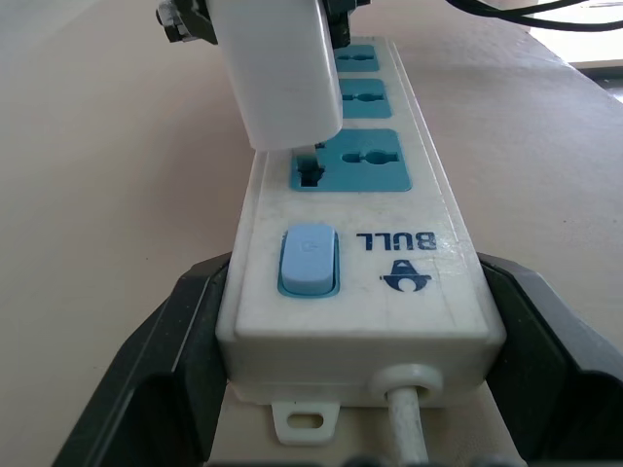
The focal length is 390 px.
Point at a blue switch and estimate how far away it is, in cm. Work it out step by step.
Position in the image: (308, 260)
Edge pixels: (281, 260), (335, 260)
Size in pixels = 335 − 281 = 54 px
Actual size ≈ 1.1 cm
Distance = focal length × actual size ÷ size in pixels = 390 × 1.1 ÷ 54 = 7.9 cm
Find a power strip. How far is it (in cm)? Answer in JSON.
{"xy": [407, 316], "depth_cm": 7.4}
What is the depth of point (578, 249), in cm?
12.6
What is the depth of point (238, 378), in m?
0.081
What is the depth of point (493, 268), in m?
0.082
